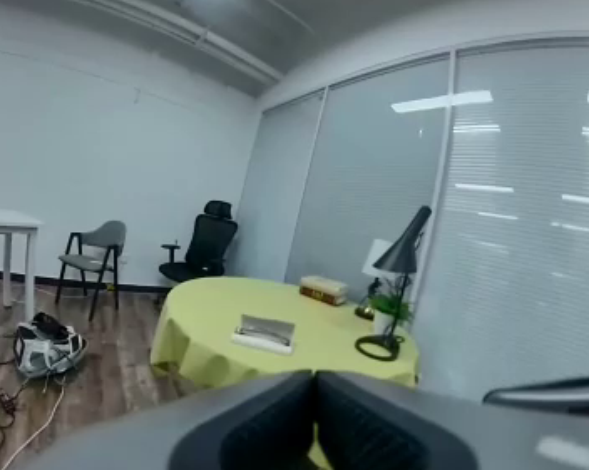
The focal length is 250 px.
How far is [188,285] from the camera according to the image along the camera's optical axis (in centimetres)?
102.2

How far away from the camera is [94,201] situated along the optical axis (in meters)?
2.194

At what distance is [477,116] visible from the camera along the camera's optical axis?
3.653 feet

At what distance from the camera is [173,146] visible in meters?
2.607

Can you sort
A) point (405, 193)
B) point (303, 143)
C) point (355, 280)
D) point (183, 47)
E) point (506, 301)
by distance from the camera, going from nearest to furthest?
1. point (506, 301)
2. point (405, 193)
3. point (355, 280)
4. point (303, 143)
5. point (183, 47)

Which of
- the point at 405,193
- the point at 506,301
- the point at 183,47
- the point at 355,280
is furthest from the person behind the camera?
the point at 183,47

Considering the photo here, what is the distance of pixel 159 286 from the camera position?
2.700m

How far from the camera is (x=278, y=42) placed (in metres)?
2.845

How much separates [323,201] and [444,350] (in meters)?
1.291

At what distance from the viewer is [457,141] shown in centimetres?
119.1

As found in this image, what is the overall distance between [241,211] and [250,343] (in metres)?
2.390

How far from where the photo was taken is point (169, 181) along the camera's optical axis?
2631 millimetres

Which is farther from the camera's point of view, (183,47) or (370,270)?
(183,47)

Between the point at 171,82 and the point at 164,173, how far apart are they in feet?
3.445

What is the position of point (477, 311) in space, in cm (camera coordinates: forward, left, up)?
(99.0, -85.8, -35.9)

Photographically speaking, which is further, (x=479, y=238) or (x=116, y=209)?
(x=116, y=209)

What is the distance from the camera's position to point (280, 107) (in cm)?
271.0

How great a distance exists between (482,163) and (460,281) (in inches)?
24.28

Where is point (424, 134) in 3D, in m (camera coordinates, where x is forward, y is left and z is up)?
(1.352, -0.770, 0.608)

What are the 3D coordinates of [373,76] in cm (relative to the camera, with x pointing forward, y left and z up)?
(173.2, -60.6, 124.5)

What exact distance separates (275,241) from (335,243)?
0.714m

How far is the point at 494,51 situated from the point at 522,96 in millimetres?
381

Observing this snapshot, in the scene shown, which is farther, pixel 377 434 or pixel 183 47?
pixel 183 47
